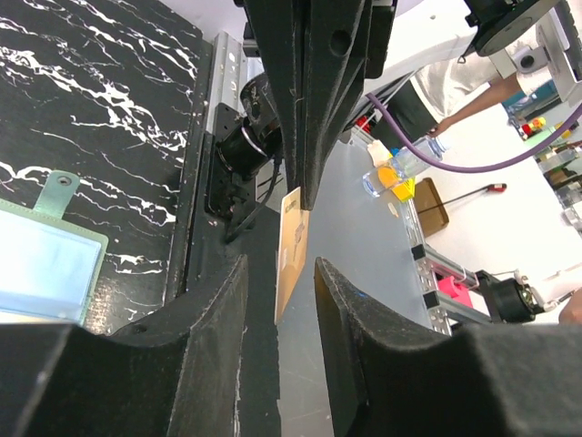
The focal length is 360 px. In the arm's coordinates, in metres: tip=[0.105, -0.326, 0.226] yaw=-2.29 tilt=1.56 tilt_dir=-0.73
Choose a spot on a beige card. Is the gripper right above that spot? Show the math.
Beige card: pixel (287, 255)
Where the gripper would land: (279, 264)
Error right in the picture ≈ 0.003 m
Error up in the picture ≈ 0.005 m
Picture right, in the arm's axes = (cos(yaw), sin(yaw)) = (cos(-2.29), sin(-2.29)) = (-0.659, -0.752)
Picture up, in the arm's axes = (-sin(yaw), cos(yaw)) = (0.752, -0.659)
Move = error right * picture right + error up * picture up = 0.003 * (-0.659, -0.752) + 0.005 * (0.752, -0.659) = (0.002, -0.006) m
New position = tip + move = (0.105, -0.326) + (0.002, -0.006) = (0.107, -0.332) m
Distance to move = sqrt(0.002^2 + (-0.006)^2) = 0.006 m
Lined up (within 0.02 m)? 0.006 < 0.02, so yes
